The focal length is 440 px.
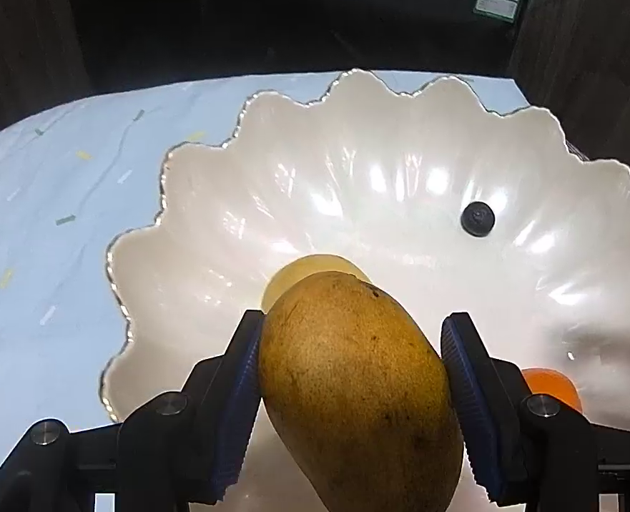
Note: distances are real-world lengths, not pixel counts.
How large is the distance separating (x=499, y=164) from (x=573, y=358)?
127 mm

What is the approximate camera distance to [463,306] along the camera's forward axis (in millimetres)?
231

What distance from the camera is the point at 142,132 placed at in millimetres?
314

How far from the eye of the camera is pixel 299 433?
9.8 centimetres

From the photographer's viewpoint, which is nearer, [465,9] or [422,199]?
[422,199]

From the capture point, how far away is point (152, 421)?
0.246 feet

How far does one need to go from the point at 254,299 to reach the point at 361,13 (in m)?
0.35

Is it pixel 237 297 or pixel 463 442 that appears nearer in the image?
pixel 463 442

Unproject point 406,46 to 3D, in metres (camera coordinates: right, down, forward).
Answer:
(0.098, -0.228, 0.433)

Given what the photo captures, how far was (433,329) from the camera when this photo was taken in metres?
0.22

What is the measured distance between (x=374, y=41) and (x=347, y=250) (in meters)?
0.30

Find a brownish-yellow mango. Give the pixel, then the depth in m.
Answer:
[362,404], 0.093 m

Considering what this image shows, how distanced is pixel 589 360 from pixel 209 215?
0.22 m

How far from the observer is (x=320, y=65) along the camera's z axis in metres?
0.48

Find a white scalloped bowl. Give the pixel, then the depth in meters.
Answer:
(362, 168), 0.260 meters

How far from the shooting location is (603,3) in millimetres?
315

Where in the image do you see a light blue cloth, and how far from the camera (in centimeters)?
[4, 225], 25.4 centimeters

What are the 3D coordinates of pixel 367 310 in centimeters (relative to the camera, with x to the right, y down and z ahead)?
(1.3, 1.3, 10.4)

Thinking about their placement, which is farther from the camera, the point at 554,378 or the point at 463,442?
the point at 554,378

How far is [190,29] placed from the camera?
48.2cm
